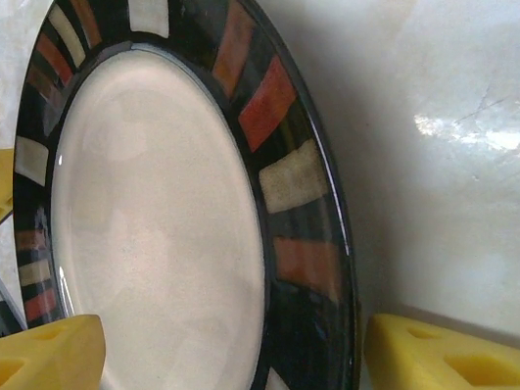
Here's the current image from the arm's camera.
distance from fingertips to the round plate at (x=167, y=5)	9.7 centimeters.
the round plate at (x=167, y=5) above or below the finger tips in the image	Above.
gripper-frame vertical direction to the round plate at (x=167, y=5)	Up.
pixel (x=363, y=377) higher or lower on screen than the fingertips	Lower.
